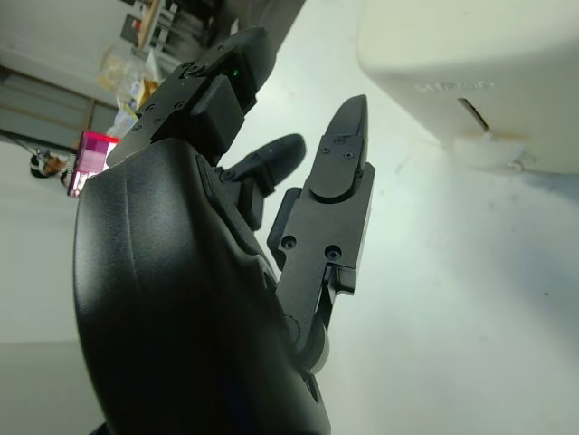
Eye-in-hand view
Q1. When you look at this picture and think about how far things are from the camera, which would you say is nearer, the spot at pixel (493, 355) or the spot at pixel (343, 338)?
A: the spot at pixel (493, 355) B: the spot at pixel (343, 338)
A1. A

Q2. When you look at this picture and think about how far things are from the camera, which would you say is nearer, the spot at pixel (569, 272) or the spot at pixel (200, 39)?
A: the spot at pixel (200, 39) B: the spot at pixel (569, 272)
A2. B

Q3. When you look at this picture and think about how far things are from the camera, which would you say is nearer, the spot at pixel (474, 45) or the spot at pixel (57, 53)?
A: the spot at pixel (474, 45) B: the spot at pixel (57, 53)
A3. A

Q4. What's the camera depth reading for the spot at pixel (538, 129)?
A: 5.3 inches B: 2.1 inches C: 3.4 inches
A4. A

